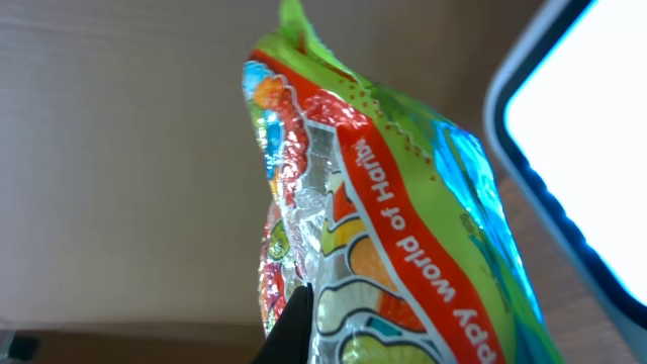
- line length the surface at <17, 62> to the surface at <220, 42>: 4 inches
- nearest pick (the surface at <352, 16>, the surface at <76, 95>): The surface at <352, 16>
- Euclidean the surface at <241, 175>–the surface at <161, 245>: 7 inches
